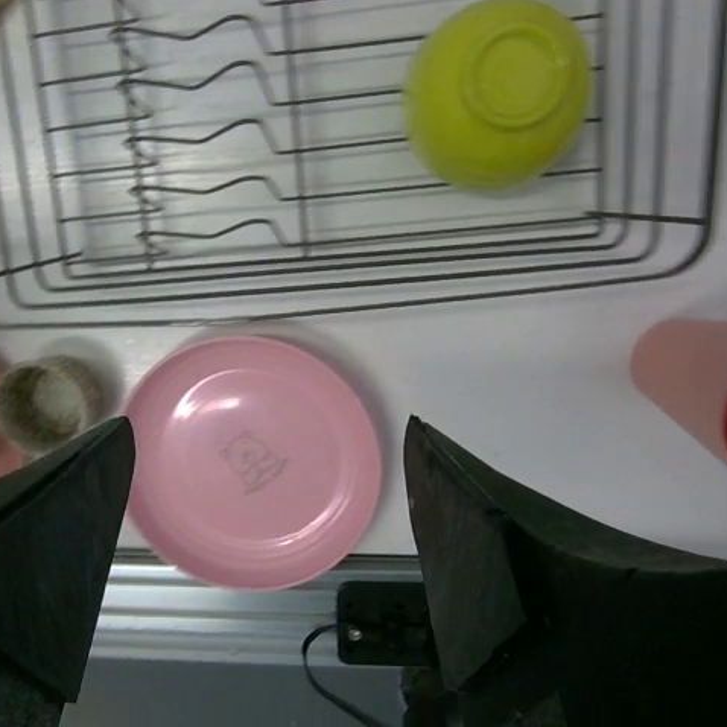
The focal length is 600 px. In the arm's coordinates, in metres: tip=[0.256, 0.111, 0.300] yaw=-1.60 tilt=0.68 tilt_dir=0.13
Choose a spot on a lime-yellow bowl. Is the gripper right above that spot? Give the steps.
Lime-yellow bowl: at (499, 92)
Where the gripper would land: (334, 303)
Error right in the image ≈ 0.091 m
Error up in the image ≈ 0.125 m
Image right, in the arm's axes = (cos(yaw), sin(yaw)) = (cos(-1.60), sin(-1.60)) = (-0.029, -1.000)
Image up, in the arm's axes = (-sin(yaw), cos(yaw)) = (1.000, -0.029)
Move = error right × image right + error up × image up = 0.091 × (-0.029, -1.000) + 0.125 × (1.000, -0.029) = (0.122, -0.095) m
Goal = tip + move = (0.256, 0.111) + (0.122, -0.095) = (0.378, 0.016) m
Length of the move = √(0.122² + (-0.095)²) = 0.155 m
Lined up (within 0.02 m)? 0.155 ≥ 0.02, so no
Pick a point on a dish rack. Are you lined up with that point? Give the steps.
Dish rack: at (306, 271)
Where the gripper would land: (334, 303)
Error right in the image ≈ -0.020 m
Error up in the image ≈ 0.023 m
Image right, in the arm's axes = (cos(yaw), sin(yaw)) = (cos(-1.60), sin(-1.60)) = (-0.029, -1.000)
Image up, in the arm's axes = (-sin(yaw), cos(yaw)) = (1.000, -0.029)
Move = error right × image right + error up × image up = -0.020 × (-0.029, -1.000) + 0.023 × (1.000, -0.029) = (0.024, 0.019) m
Goal = tip + move = (0.256, 0.111) + (0.024, 0.019) = (0.280, 0.130) m
Length of the move = √(0.024² + 0.019²) = 0.031 m
Lined up (within 0.02 m)? 0.031 ≥ 0.02, so no
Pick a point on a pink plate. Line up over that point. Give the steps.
Pink plate: at (253, 461)
Where the gripper would land: (334, 303)
Error right in the image ≈ -0.059 m
Error up in the image ≈ -0.122 m
Image right, in the arm's axes = (cos(yaw), sin(yaw)) = (cos(-1.60), sin(-1.60)) = (-0.029, -1.000)
Image up, in the arm's axes = (-sin(yaw), cos(yaw)) = (1.000, -0.029)
Move = error right × image right + error up × image up = -0.059 × (-0.029, -1.000) + (-0.122) × (1.000, -0.029) = (-0.120, 0.063) m
Goal = tip + move = (0.256, 0.111) + (-0.120, 0.063) = (0.136, 0.174) m
Length of the move = √((-0.120)² + 0.063²) = 0.136 m
Already lined up (within 0.02 m)? 0.136 ≥ 0.02, so no
